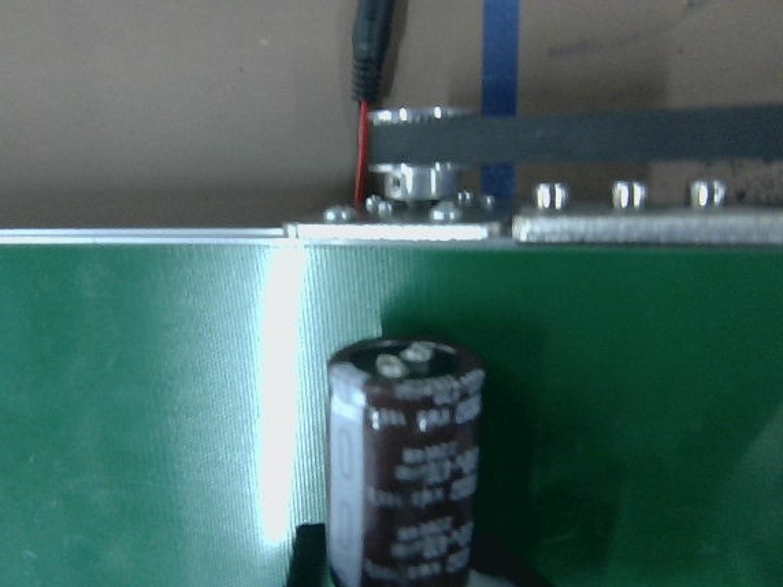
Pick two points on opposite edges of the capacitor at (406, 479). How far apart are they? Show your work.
Real size ≈ 2.9 cm
Edge pixels: (329, 478), (476, 480)
Size in pixels = √((476 - 329)² + (480 - 478)²) = 147 px
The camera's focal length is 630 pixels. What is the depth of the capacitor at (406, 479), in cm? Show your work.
Distance from the camera = focal length × real size / size in pixels = 630 × 2.9 / 147 = 12.4 cm
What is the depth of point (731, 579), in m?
0.135
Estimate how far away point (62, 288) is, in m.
0.172
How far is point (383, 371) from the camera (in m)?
0.122
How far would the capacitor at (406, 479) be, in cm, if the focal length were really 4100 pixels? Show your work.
Distance from the camera = focal length × real size / size in pixels = 4100 × 2.9 / 147 = 80.9 cm
